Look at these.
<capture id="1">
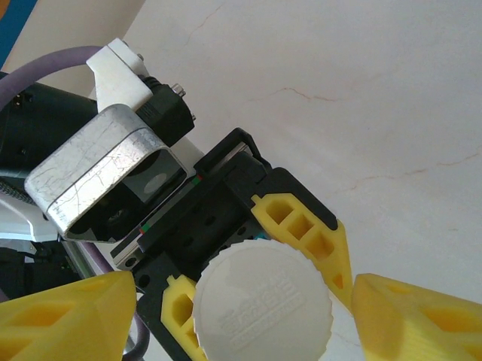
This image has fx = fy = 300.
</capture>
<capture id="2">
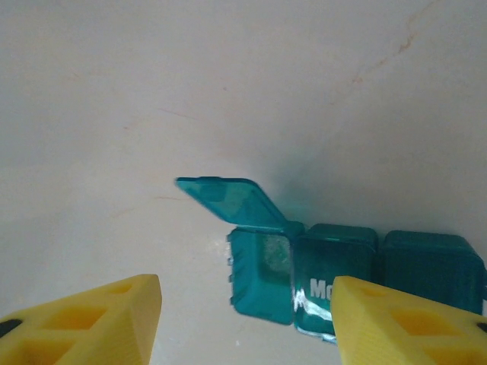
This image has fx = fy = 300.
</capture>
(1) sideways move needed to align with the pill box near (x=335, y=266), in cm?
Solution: 3.1 right
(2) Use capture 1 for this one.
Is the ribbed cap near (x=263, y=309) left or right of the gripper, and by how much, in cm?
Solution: 0.6 right
